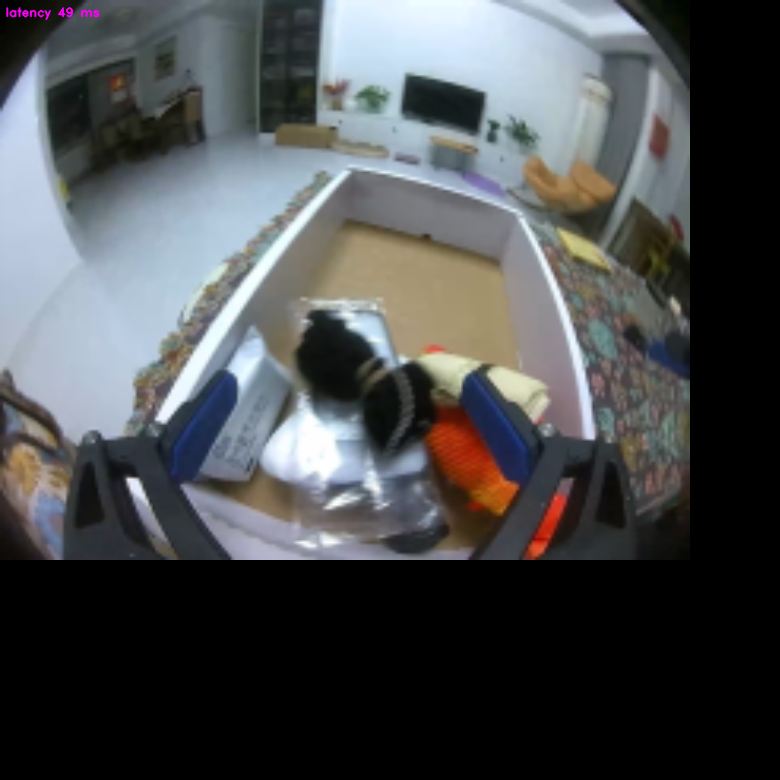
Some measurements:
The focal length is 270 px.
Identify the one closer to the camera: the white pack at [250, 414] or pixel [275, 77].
I'd say the white pack at [250, 414].

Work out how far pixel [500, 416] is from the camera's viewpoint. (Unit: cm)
7 centimetres or so.

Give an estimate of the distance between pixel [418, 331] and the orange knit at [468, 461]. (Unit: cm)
Roughly 18 centimetres.

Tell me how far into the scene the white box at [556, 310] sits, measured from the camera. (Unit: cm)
The camera is 21 centimetres from the white box at [556, 310].

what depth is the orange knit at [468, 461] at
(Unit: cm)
I'd estimate 14 centimetres.

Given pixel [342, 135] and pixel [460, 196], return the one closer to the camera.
Pixel [460, 196], by the look of it.

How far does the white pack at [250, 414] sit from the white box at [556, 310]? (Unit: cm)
About 30 centimetres apart.

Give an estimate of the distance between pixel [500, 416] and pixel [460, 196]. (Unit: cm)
Just about 38 centimetres.

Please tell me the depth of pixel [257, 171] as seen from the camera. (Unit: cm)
The depth is 207 centimetres.

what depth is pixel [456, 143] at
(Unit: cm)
216 centimetres from the camera.

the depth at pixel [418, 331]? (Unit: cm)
30 centimetres from the camera.

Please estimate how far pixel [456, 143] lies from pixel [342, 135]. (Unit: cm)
Roughly 124 centimetres.

